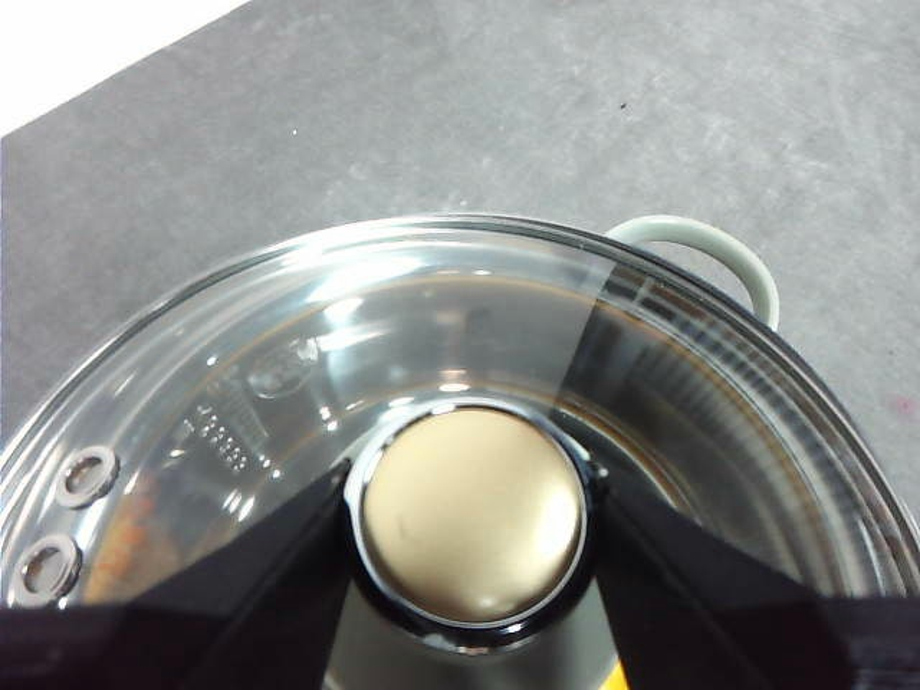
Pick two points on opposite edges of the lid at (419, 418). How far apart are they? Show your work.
Physical span ≈ 23.3 cm
Opposite edges: (48, 403), (857, 437)
Span in pixels = √((857 - 48)² + (437 - 403)²) = 810 px
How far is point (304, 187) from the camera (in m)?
0.419
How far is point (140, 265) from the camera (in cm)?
38.7
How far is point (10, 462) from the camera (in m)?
0.180
